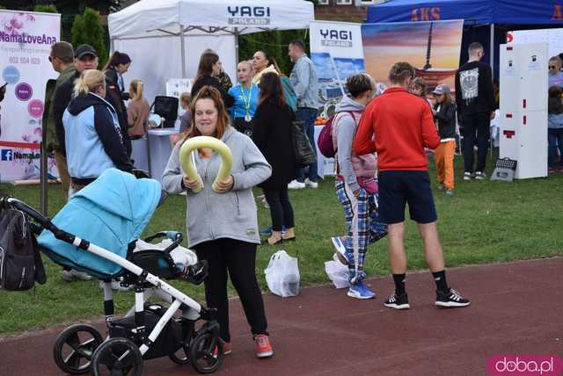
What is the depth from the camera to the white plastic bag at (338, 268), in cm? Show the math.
Edge pixels: (327, 261), (348, 287)
Actual span parallel to the image plane ~ 29.6 cm
Span in the image = sqrt((348 - 327)**2 + (287 - 261)**2) = 33 px
Focal length ~ 940 px
Distance = focal length * actual span / span in the image = 940 * 29.6 / 33 = 843.2 cm
